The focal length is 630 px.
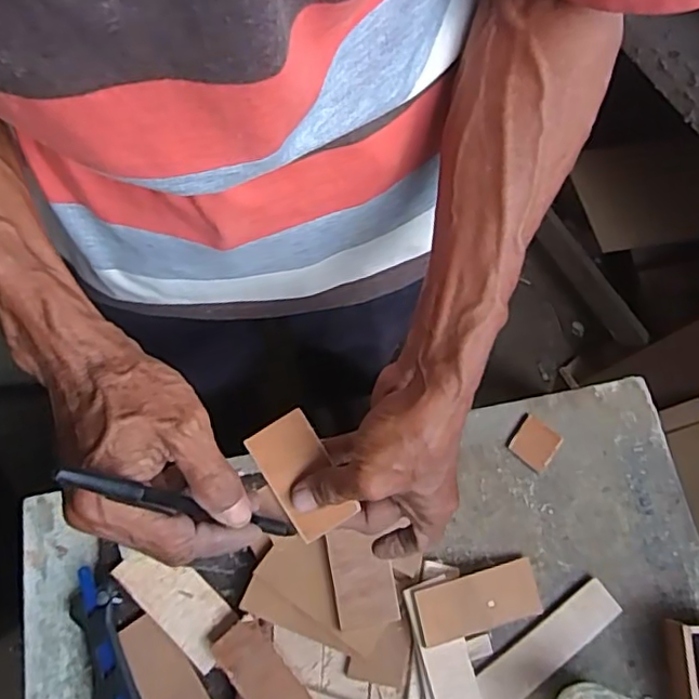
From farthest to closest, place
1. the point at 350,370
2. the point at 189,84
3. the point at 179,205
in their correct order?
the point at 350,370 > the point at 179,205 > the point at 189,84

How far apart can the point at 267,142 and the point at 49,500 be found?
0.432m

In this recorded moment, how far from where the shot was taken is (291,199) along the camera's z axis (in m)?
0.347

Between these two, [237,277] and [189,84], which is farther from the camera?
[237,277]

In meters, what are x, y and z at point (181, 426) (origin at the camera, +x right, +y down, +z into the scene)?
(-0.080, 0.037, 0.313)

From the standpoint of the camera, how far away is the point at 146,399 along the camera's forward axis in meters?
0.316

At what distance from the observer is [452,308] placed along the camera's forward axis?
33.2cm

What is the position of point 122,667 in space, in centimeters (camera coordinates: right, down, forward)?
(-17.2, 24.2, 51.3)

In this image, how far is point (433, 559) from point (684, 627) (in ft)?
0.681

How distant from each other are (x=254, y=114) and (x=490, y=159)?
12.9cm

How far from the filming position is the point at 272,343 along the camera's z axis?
0.745 meters

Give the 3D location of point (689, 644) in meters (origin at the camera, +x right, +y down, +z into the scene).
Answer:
(0.272, 0.234, 0.496)

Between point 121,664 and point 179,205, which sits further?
point 121,664

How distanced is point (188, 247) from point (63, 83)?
154mm

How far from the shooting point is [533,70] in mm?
291

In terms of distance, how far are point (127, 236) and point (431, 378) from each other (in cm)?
20.1

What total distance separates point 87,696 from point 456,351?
0.420 m

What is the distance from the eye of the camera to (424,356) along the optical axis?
1.117 feet

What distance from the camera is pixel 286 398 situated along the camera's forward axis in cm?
73.9

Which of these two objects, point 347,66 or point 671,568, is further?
point 671,568

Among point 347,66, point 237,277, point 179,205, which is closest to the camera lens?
point 347,66

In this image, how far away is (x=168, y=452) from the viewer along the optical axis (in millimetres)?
319

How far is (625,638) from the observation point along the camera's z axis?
0.532 m
